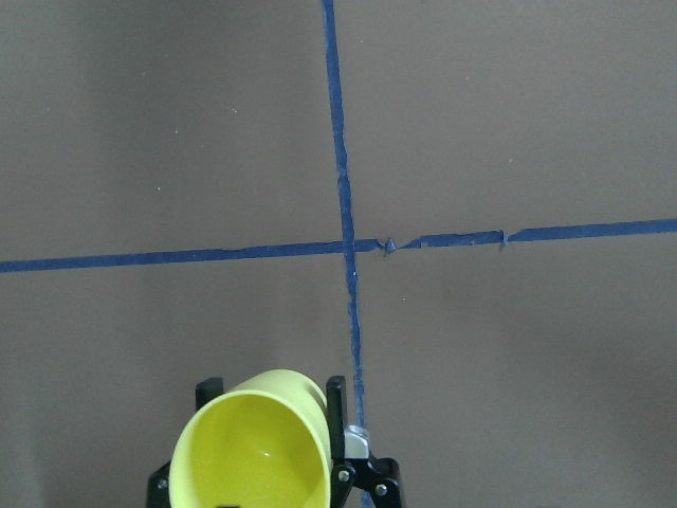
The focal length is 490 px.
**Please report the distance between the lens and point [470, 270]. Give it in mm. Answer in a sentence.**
Point [470, 270] appears at a camera distance of 397 millimeters.

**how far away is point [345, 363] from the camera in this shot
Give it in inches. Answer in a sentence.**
Point [345, 363] has a depth from the camera of 16.4 inches.

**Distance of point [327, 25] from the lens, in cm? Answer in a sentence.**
The z-distance from the camera to point [327, 25] is 38.7 centimeters.

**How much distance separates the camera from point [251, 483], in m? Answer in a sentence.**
Looking through the camera, point [251, 483] is about 0.270 meters away.

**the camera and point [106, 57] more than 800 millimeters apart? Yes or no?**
no

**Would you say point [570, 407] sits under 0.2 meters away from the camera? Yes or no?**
no

